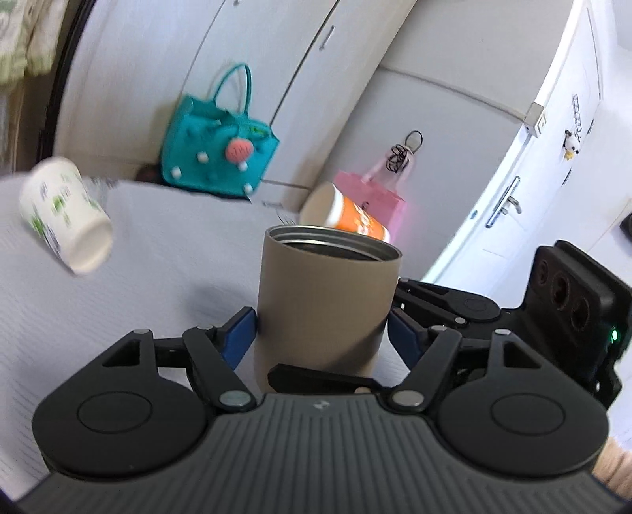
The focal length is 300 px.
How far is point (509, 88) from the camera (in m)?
0.71
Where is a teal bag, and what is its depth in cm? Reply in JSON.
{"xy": [216, 150], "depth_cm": 69.7}
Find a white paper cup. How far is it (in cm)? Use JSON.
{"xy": [79, 250], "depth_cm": 16.9}
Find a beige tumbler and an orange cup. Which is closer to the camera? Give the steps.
Beige tumbler: at (328, 284), depth: about 11.8 cm
Orange cup: at (328, 207), depth: about 41.9 cm
Depths: 11.8 < 41.9
Answer: beige tumbler
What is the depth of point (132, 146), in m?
0.71
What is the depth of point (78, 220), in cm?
15.9
